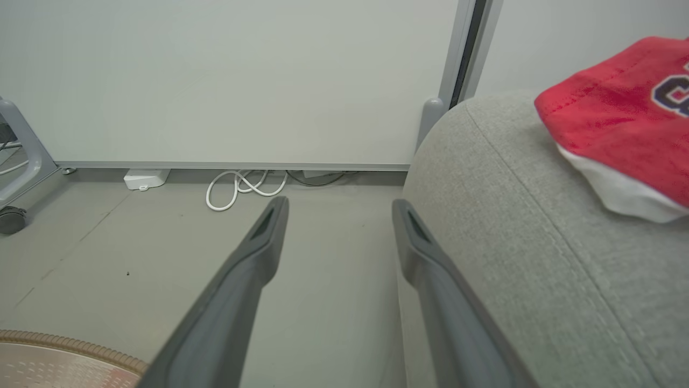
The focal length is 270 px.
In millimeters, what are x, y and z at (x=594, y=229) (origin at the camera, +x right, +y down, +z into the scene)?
(117, 17, 117)

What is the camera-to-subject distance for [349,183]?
71.7 centimetres

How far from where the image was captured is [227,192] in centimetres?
67.9

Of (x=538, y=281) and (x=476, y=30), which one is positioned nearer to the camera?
(x=538, y=281)

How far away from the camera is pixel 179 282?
0.478 m

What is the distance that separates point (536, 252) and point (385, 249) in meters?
0.425

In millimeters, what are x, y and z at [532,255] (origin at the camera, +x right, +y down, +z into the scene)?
(95, 31, 129)

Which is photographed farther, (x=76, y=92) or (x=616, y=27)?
(x=76, y=92)

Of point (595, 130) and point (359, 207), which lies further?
point (359, 207)

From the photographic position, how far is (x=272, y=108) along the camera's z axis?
1.828 ft

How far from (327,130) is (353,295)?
1.132 feet

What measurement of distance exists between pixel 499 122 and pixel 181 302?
529 millimetres

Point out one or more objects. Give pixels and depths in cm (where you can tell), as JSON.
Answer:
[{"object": "white cable", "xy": [242, 185]}, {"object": "wall", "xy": [242, 80], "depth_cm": 52.2}, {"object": "sofa", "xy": [511, 254], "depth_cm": 13.8}]

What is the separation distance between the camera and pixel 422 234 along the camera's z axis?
0.088 metres

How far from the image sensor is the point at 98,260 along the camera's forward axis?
511 mm

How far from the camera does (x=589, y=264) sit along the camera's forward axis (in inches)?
4.28

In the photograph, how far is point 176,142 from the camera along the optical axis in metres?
0.612

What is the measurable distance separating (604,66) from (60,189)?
1.069 meters
